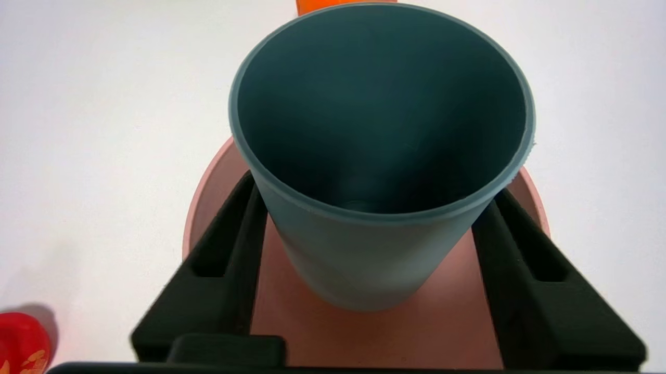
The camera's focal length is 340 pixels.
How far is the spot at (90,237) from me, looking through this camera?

232 millimetres.

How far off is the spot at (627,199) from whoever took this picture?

222 millimetres.

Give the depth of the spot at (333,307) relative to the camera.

198 millimetres.

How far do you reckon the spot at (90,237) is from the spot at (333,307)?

176 millimetres.

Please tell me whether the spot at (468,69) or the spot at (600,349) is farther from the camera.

The spot at (468,69).

